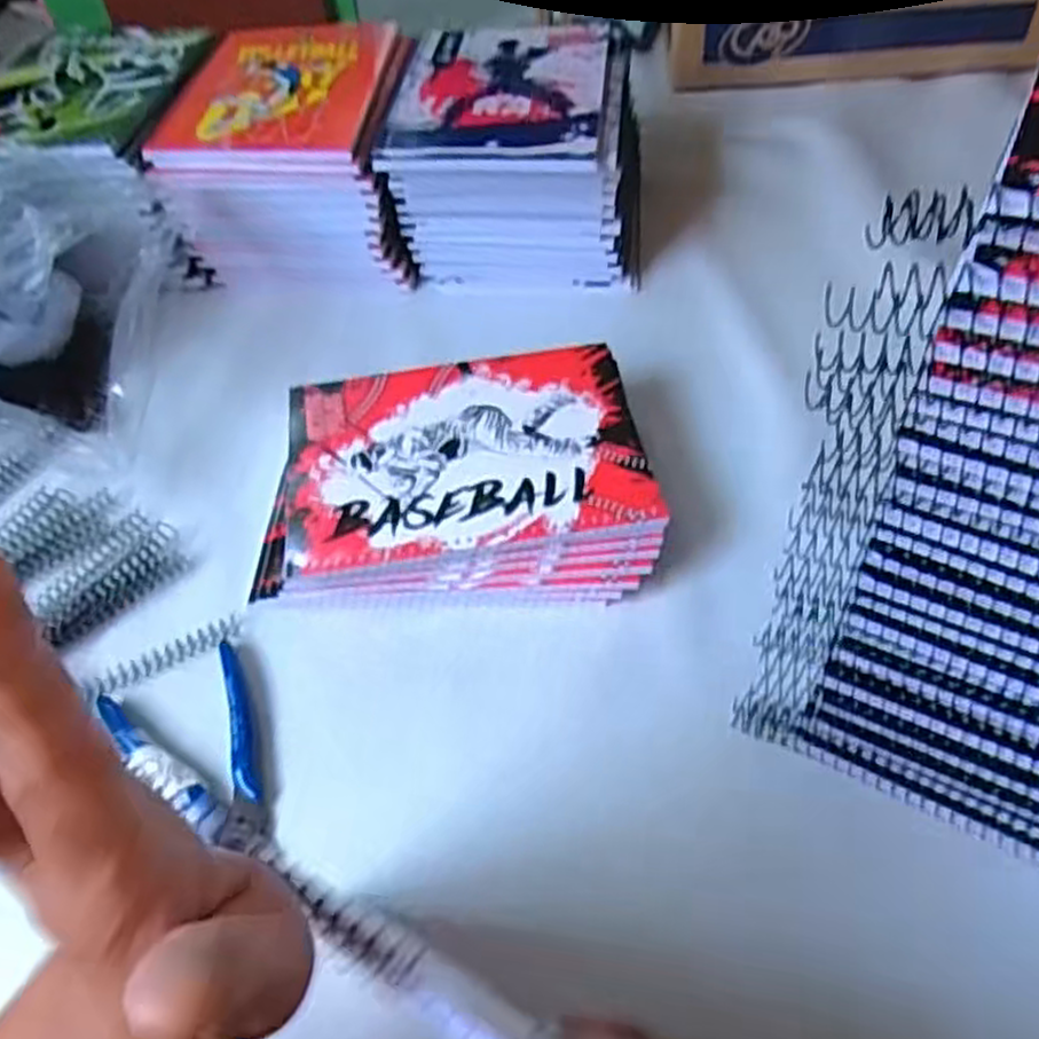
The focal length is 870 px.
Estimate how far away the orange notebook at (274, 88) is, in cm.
65.9
